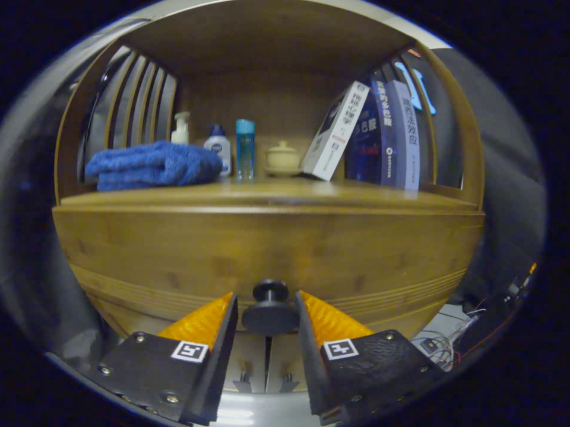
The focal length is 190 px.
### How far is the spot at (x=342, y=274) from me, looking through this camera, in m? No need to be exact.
0.15m

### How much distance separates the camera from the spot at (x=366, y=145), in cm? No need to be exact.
36cm

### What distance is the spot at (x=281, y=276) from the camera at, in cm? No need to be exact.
15cm

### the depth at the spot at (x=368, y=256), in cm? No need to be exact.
15cm

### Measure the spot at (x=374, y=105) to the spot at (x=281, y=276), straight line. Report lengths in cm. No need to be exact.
38cm

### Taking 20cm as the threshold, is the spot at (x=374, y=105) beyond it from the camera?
yes

